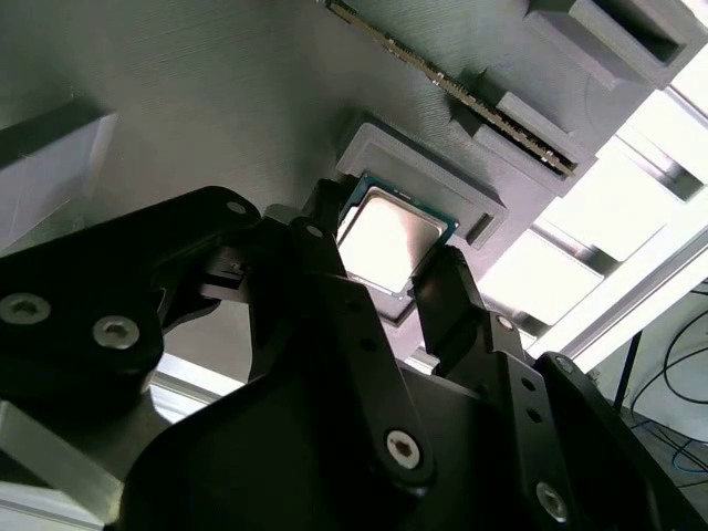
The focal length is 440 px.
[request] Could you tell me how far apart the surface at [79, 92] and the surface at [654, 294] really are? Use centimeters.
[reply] 23.2 cm
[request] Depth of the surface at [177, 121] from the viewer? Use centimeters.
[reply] 14.0 cm
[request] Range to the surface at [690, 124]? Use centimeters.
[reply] 14.8 cm
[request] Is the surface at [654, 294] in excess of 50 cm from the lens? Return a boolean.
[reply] false
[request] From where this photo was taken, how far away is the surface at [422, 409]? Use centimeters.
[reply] 7.9 cm
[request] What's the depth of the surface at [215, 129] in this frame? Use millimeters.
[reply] 141 mm
